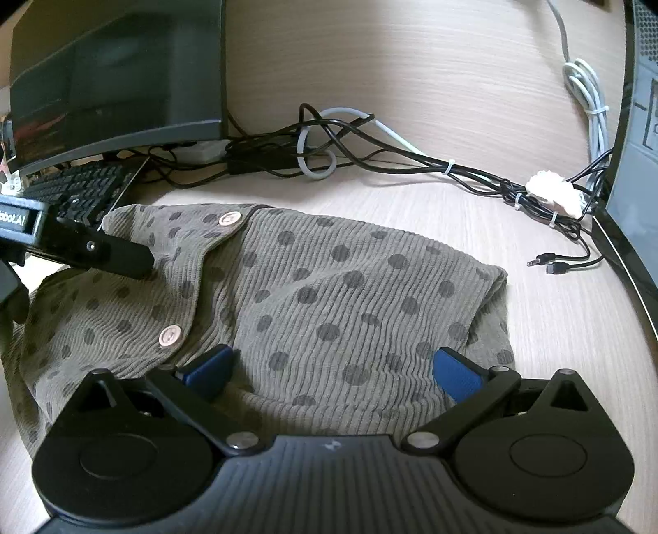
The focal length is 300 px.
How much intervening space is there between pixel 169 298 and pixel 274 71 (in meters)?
0.373

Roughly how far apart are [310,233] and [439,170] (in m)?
0.247

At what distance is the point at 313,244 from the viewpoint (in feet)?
0.521

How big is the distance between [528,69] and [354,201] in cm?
28.1

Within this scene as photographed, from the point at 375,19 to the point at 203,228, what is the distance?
33.6cm

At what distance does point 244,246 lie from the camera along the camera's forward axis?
0.162 meters

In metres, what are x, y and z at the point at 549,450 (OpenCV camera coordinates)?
(0.045, 0.037, 0.045)

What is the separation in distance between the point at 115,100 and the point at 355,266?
344mm

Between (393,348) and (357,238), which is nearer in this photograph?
(393,348)

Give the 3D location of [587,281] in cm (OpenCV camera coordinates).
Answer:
(22.2, 0.6, 20.6)

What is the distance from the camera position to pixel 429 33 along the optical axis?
10.71 inches

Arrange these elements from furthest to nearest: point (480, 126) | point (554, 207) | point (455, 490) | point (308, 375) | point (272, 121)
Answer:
point (272, 121)
point (480, 126)
point (554, 207)
point (308, 375)
point (455, 490)

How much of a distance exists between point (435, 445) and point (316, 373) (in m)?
0.075

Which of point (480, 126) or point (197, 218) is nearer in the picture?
point (197, 218)

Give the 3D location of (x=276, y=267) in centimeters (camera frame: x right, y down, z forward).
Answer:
(-3.1, -0.4, 15.7)

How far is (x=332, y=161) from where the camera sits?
0.380 metres

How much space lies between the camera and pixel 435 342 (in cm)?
13.6

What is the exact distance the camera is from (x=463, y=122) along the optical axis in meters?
0.328

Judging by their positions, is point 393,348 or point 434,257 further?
point 434,257

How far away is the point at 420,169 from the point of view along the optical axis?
33.6cm

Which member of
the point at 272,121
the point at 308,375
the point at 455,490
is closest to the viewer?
the point at 455,490

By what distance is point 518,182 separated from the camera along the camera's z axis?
1.111ft

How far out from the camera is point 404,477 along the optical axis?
0.152 feet
